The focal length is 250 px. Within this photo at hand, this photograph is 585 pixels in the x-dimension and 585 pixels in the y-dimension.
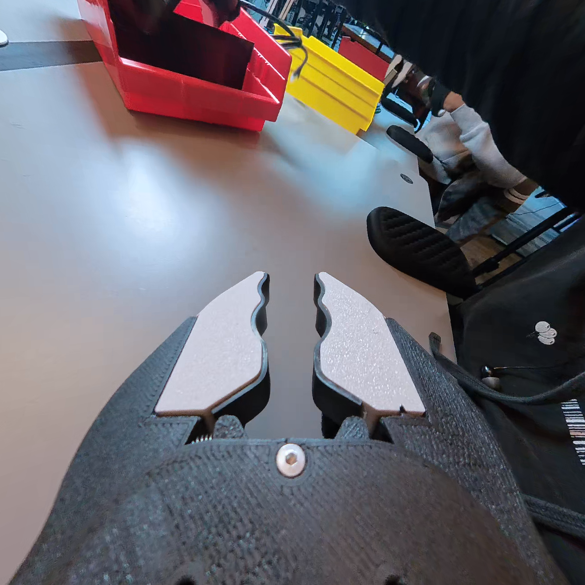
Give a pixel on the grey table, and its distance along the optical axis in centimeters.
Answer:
[126, 205], 21.5 centimeters

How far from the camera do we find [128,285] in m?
0.178

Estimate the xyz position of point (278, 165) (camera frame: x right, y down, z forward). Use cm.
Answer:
(-2.0, -18.7, 36.2)

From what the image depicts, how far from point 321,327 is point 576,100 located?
0.327 metres

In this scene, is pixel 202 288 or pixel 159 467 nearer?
pixel 159 467

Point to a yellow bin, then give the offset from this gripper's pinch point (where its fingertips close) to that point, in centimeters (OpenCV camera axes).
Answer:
(335, 85), offset (10.2, -47.9, 43.6)

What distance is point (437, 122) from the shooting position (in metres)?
0.861

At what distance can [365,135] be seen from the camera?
0.679m

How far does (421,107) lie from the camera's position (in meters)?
1.258

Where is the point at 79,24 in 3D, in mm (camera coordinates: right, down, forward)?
(-317, -400, 367)

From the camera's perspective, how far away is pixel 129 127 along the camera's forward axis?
27.8cm

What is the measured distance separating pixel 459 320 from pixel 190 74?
19.98 inches

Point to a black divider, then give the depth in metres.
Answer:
(189, 54), 0.333 metres

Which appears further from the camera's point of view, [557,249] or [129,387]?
[557,249]

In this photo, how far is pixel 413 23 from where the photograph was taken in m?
0.264

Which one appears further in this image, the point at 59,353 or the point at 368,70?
the point at 368,70

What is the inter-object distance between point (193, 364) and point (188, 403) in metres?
0.013

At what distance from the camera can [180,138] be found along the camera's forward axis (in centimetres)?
30.4

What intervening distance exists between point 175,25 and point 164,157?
7.18 inches

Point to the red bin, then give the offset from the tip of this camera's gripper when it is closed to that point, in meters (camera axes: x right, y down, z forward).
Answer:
(196, 91), offset (-0.114, -0.230, 0.149)

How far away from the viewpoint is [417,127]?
1.123 meters

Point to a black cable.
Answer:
[297, 43]
